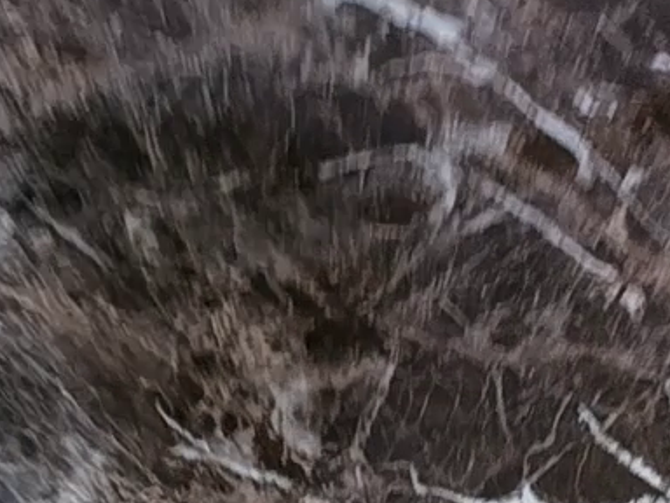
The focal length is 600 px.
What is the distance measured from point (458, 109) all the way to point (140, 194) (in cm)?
13.1

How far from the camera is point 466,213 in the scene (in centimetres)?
23.9

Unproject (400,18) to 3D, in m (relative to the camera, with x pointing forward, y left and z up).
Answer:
(0.236, -0.029, 0.096)

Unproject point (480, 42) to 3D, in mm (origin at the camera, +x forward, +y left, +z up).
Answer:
(244, -64, 89)

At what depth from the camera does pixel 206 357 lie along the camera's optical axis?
21.3 cm

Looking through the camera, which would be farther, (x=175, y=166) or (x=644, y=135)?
(x=644, y=135)

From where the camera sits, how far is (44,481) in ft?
0.643

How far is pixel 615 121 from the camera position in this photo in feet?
0.854

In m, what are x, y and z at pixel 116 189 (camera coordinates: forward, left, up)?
(0.207, 0.079, 0.023)

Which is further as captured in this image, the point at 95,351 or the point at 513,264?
the point at 513,264

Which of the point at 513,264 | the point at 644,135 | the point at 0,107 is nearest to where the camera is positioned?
the point at 0,107

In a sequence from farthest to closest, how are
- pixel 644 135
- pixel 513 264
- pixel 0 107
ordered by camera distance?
pixel 644 135, pixel 513 264, pixel 0 107

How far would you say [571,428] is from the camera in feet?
0.818

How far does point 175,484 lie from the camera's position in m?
0.208

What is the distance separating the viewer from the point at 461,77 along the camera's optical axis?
241 millimetres

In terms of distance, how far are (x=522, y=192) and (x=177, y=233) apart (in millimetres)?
142

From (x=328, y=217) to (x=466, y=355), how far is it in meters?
0.079

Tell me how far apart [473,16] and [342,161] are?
91 mm

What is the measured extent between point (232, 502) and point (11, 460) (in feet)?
0.288

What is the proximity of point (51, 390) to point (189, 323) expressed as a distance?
0.190 feet

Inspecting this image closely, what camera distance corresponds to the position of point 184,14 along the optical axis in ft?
0.705

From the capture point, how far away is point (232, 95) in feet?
0.717

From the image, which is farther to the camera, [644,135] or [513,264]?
[644,135]
